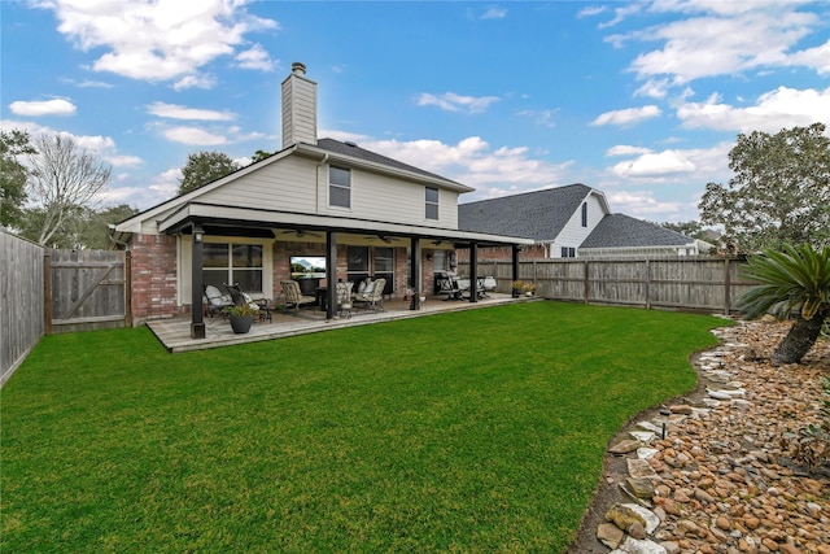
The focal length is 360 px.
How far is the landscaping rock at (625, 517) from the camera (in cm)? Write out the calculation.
Opposite edges: (610, 508), (646, 526)
True span ≈ 25.7 cm
Apparent span = √((646 - 610)² + (526 - 508)²) = 40 px
Distance = focal length × true span / apparent span = 360 × 25.7 / 40 = 231.3 cm
